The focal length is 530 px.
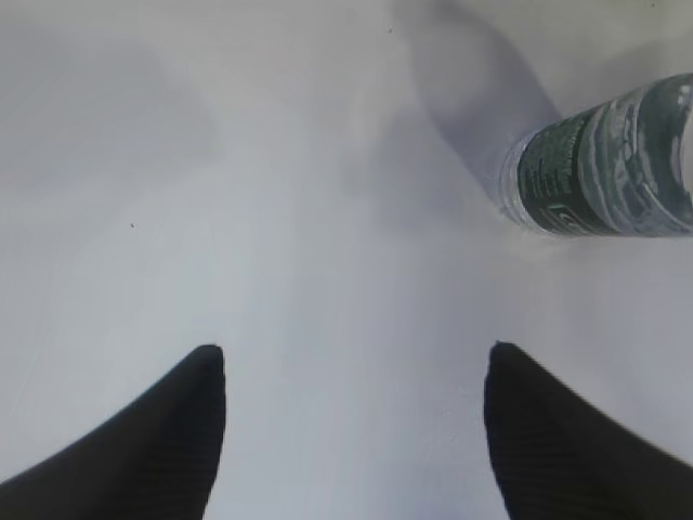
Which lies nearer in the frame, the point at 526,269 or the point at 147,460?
the point at 147,460

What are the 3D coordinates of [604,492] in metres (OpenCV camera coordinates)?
(0.033, 0.032, 0.069)

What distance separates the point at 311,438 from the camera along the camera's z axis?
0.903ft

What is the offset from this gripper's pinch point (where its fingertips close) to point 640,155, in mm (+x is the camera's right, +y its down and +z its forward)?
(96, -61, 60)

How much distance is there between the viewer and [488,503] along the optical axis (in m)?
0.287

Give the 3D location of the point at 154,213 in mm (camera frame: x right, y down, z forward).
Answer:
(-95, -14, 265)

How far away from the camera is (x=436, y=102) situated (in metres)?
0.281

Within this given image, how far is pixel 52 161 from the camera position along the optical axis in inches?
10.21

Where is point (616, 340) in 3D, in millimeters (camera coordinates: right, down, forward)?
(148, 54, 295)

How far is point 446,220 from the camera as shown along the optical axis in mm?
283

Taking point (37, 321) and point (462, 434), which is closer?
point (37, 321)

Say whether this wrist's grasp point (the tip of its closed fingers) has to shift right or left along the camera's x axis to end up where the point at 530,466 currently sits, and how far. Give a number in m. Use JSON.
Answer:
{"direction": "right", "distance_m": 0.030}

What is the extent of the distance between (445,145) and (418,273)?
6.9 cm

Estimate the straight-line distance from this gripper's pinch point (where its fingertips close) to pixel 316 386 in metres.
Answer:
0.162

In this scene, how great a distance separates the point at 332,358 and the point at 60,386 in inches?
5.24

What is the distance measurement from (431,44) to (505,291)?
0.448 feet

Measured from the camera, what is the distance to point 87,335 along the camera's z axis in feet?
0.860

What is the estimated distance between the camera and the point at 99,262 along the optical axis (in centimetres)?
26.2

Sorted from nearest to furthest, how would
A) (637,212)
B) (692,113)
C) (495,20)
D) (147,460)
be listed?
1. (147,460)
2. (692,113)
3. (637,212)
4. (495,20)

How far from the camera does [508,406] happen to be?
0.105 meters

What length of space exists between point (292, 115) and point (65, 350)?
0.161 metres

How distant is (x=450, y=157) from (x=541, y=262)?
76mm

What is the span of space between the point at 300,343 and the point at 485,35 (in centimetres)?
18.9

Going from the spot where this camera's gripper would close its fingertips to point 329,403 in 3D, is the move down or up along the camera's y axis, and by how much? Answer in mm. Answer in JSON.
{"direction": "down", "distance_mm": 52}

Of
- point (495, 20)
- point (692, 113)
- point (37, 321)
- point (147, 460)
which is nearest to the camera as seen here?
point (147, 460)

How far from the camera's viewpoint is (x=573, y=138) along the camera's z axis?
216 millimetres

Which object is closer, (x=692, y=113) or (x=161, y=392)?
(x=161, y=392)
